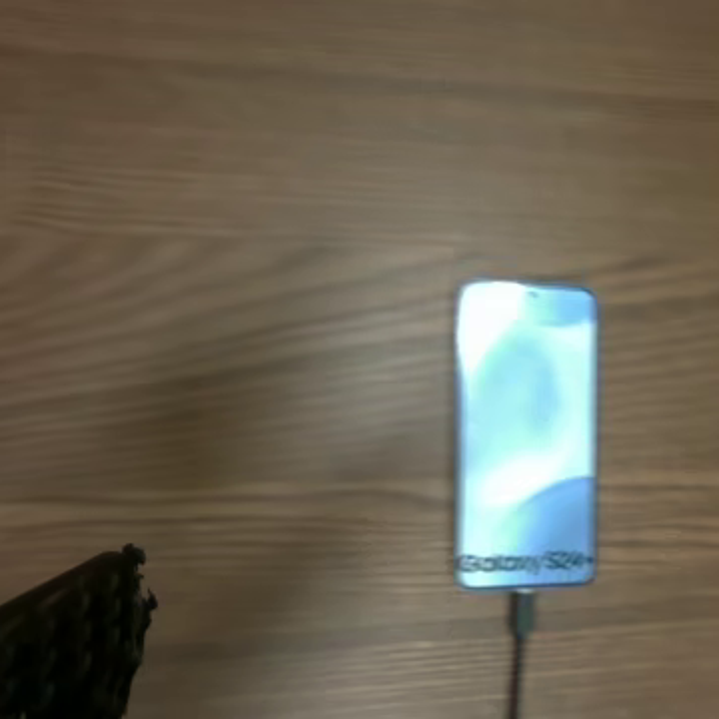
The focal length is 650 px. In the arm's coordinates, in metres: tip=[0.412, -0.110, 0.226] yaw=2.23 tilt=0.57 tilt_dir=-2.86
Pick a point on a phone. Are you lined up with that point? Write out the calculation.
Phone: at (526, 322)
Spot straight below the gripper: (341, 456)
Error right in the image ≈ 0.093 m
Error up in the image ≈ 0.070 m
Image right, in the arm's axes = (cos(yaw), sin(yaw)) = (cos(2.23), sin(2.23)) = (-0.612, 0.790)
Image up, in the arm's axes = (-sin(yaw), cos(yaw)) = (-0.790, -0.612)
Move = error right × image right + error up × image up = 0.093 × (-0.612, 0.790) + 0.070 × (-0.790, -0.612) = (-0.112, 0.031) m
New position = tip + move = (0.412, -0.110) + (-0.112, 0.031) = (0.300, -0.079) m
Length of the move = √((-0.112)² + 0.031²) = 0.116 m
Lined up (within 0.02 m)? 0.116 ≥ 0.02, so no
